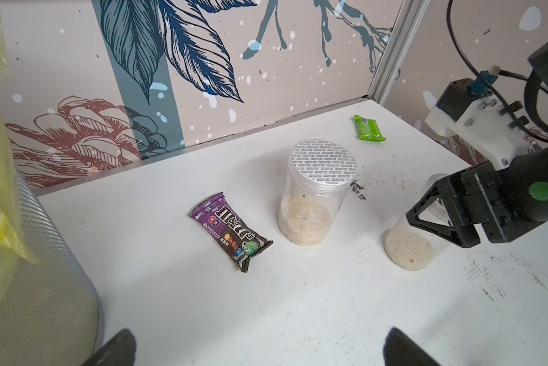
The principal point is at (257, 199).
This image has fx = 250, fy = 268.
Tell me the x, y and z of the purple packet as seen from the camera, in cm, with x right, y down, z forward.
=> (-2.2, 5.7, 34.3)
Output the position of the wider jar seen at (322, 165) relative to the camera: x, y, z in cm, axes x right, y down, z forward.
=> (7.9, -3.5, 30.4)
